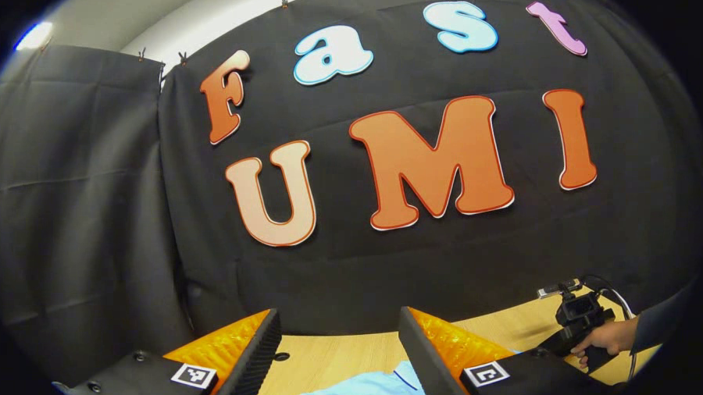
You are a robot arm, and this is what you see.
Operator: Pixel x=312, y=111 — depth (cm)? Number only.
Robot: 65.5
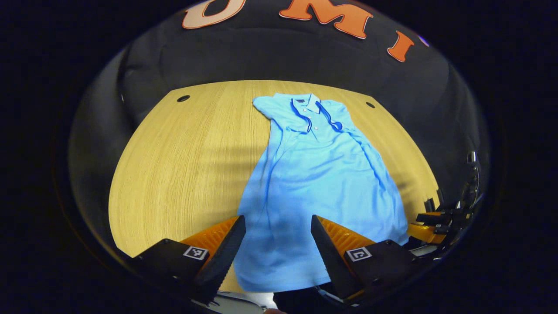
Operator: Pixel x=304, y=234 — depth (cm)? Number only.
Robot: 19.8
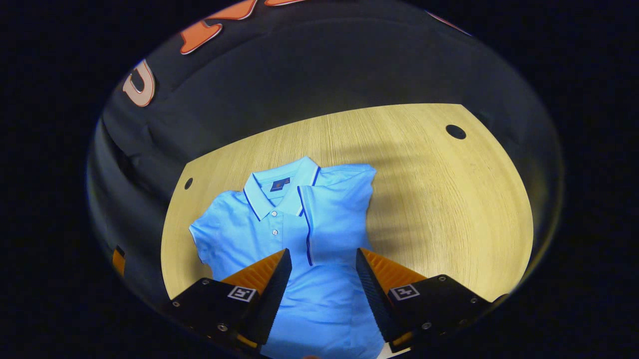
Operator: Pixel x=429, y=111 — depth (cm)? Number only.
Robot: 29.4
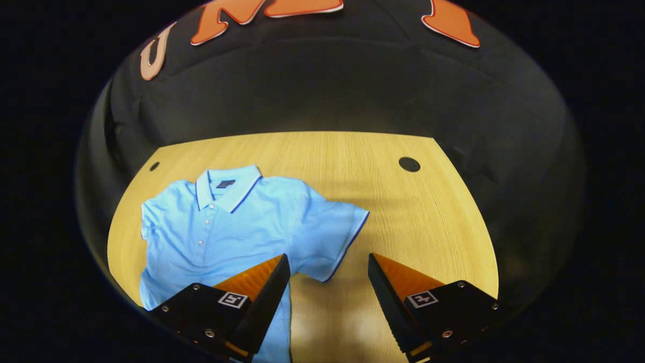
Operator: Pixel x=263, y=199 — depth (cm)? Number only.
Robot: 27.9
